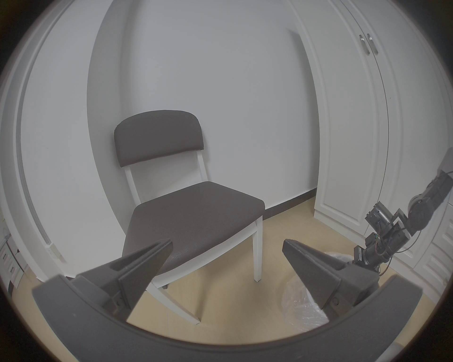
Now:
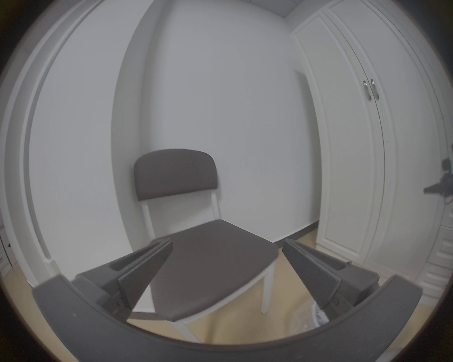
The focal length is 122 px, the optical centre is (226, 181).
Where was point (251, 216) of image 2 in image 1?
[244, 180]
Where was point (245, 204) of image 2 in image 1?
[236, 166]
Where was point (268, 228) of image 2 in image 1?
[263, 193]
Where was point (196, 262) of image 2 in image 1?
[174, 220]
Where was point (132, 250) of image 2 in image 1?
[115, 215]
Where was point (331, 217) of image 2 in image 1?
[329, 181]
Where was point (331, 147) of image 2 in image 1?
[328, 105]
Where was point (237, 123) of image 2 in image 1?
[223, 81]
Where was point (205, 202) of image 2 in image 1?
[192, 164]
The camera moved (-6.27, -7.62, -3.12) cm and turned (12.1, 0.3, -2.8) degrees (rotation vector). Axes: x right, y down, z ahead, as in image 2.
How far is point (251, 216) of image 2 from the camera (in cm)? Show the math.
Match in image 1: (244, 180)
Lens distortion: small
Without the rotation = (244, 180) rotated by (-12.1, -0.3, 2.8) degrees = (243, 207)
Parallax in y = 207 - 216 = -9 px, too small to triangulate
Depth ≈ 78.4 cm
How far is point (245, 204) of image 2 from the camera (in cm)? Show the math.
Match in image 1: (236, 166)
Lens distortion: small
Without the rotation = (236, 166) rotated by (-12.1, -0.3, 2.8) degrees = (235, 192)
Parallax in y = 192 - 204 = -12 px
Pixels from centre = 192 - 181 = 11 px
Depth = (focal length · move down - pixels from centre · move ahead) / parallax = (122 · (-7.62) - 11 · (-3.12)) / (-12) = (-929.64 - (-34.32)) / (-12) = -895.32 / (-12) = 74.6 cm
